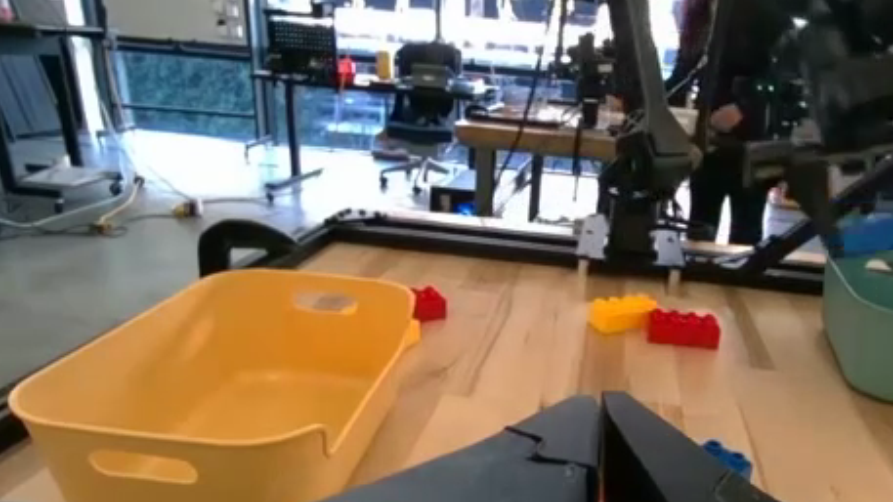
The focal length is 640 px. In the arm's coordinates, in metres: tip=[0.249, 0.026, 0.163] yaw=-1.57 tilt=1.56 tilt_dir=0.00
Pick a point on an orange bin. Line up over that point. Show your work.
Orange bin: pixel (204, 418)
Going straight down, the gripper lands: below the picture
Gap right in the picture ≈ -0.211 m
Gap up in the picture ≈ 0.256 m
Picture right, in the arm's axes = (cos(yaw), sin(yaw)) = (cos(-1.57), sin(-1.57)) = (0.001, -1.000)
Picture up, in the arm's axes = (-sin(yaw), cos(yaw)) = (1.000, 0.001)
Move = gap right × picture right + gap up × picture up = -0.211 × (0.001, -1.000) + 0.256 × (1.000, 0.001) = (0.256, 0.211) m
Target = tip + move = (0.249, 0.026) + (0.256, 0.211) = (0.505, 0.237) m
Distance to move = √(0.256² + 0.211²) = 0.332 m
Lined up before moving (within 0.02 m)? 0.332 ≥ 0.02, so no
